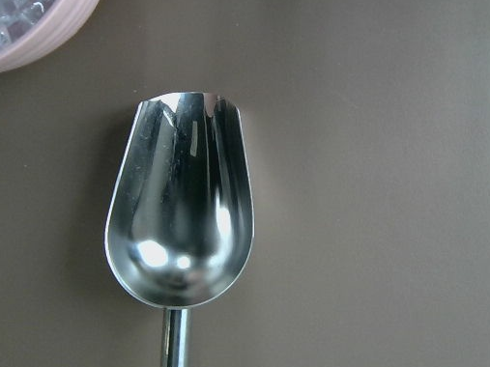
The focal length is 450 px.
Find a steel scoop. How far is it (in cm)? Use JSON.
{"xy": [180, 222], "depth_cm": 31.3}
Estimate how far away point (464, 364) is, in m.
0.331
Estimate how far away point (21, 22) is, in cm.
26.0
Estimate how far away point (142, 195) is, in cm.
30.7
